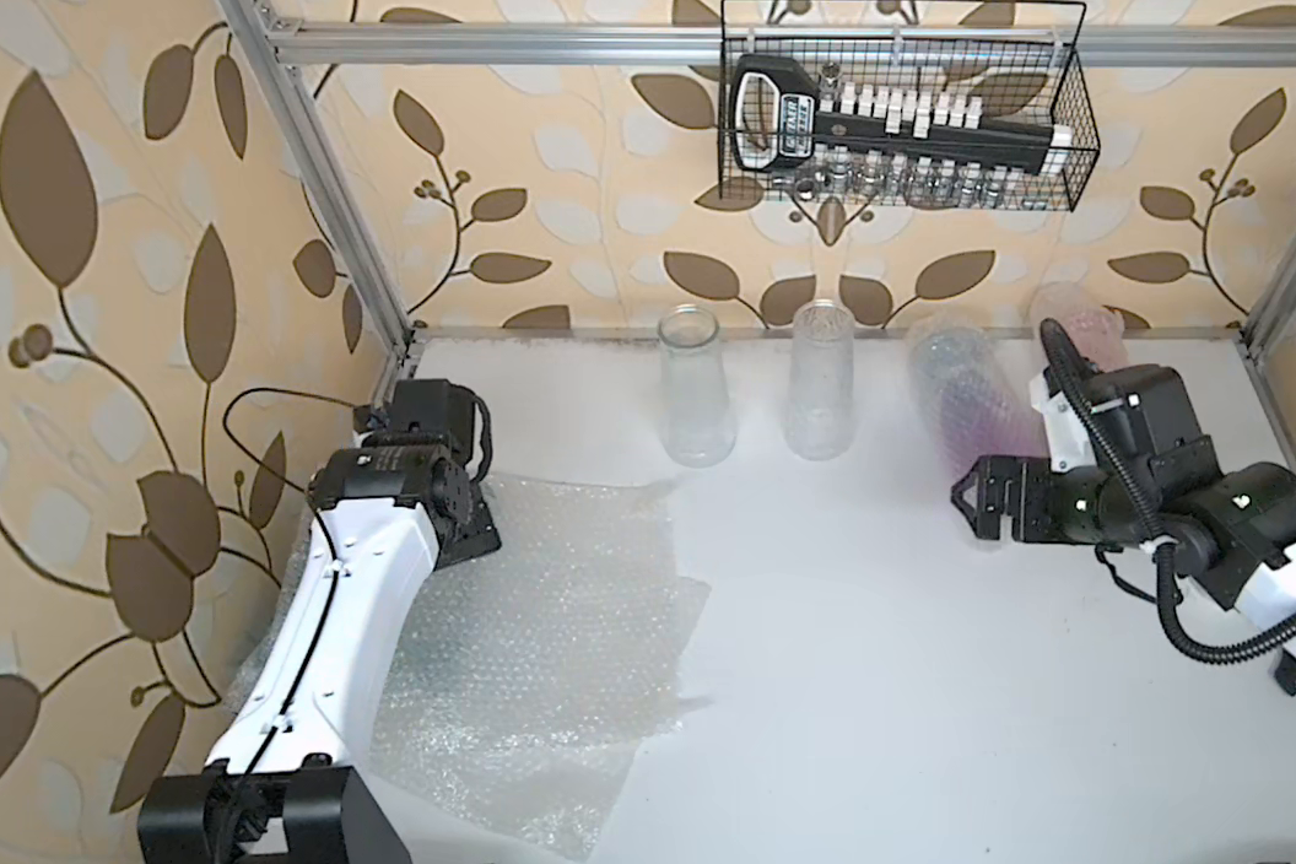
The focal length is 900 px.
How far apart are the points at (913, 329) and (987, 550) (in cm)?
29.9
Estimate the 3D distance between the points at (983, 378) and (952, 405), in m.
0.051
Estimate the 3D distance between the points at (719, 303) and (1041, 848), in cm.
76.2
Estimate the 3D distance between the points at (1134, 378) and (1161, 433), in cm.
4.0
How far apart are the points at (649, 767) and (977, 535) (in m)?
0.408
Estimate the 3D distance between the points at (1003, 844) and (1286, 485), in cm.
45.4
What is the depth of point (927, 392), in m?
1.109
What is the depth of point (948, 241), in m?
1.150
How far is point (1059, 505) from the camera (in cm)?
67.7
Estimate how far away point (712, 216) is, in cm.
111.7
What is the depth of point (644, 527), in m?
1.026
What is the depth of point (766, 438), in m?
1.116
